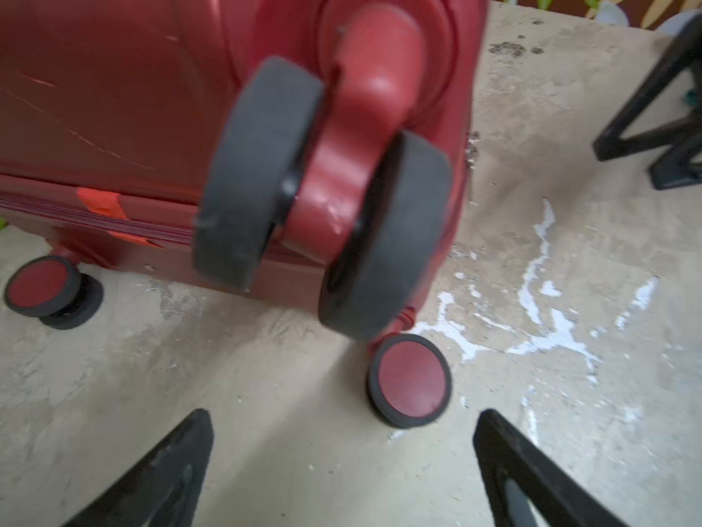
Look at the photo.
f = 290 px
> The surface at 485,243 and the surface at 240,55: distance? (in mm) No need to be exact. Spell it out.
Two hundred seventy-five millimetres
> The surface at 48,472 and the surface at 438,474: distance? (in mm) No need to be exact. Spell it out.
Three hundred two millimetres
> The surface at 401,19 and the surface at 88,349: distance? (in mm) No need to be exact. Spell it out.
Three hundred sixty-three millimetres
> I want to know how far the surface at 88,349 is from the camera. (in mm) No need to be exact. Spell it out.
Two hundred seventy-nine millimetres
